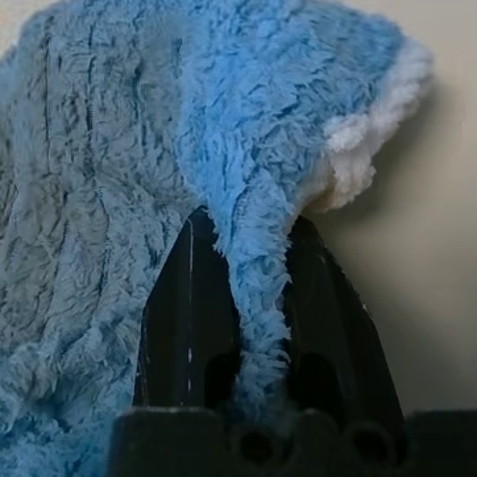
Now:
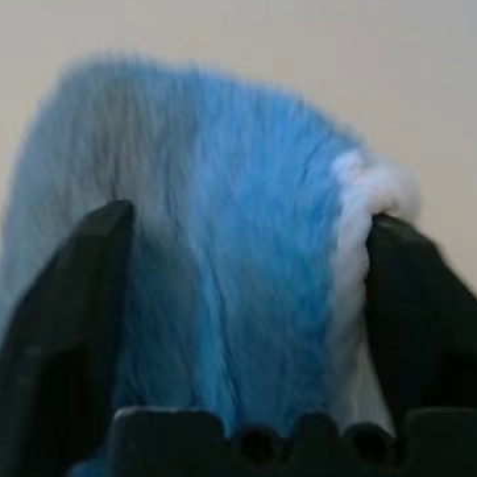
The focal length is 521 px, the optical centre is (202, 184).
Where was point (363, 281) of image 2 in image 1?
moved
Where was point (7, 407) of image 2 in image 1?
on the gripper
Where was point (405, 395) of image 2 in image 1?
on the gripper
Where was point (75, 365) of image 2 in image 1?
on the gripper
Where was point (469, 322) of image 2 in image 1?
on the gripper
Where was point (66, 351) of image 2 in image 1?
on the gripper
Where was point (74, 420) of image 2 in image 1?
on the gripper
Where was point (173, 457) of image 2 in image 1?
on the gripper
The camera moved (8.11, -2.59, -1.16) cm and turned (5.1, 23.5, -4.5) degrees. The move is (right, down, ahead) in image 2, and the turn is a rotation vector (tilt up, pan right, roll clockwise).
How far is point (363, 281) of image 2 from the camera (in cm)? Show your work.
In image 1: it moved, so can't triangulate
Estimated depth ≈ 11.7 cm
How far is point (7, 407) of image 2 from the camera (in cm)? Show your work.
In image 1: it moves with the camera, so can't triangulate
Estimated depth ≈ 6.5 cm
